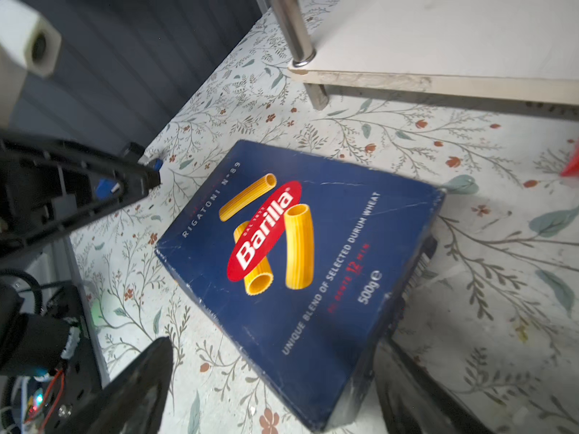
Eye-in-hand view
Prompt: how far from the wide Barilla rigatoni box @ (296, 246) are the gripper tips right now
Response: 78 mm

